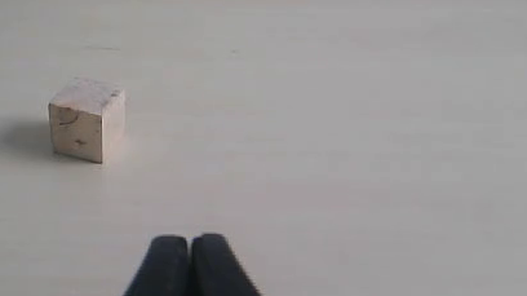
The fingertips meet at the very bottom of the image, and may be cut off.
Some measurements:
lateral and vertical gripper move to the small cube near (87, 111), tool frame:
60 mm left; 76 mm down
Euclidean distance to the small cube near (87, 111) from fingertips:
305 mm
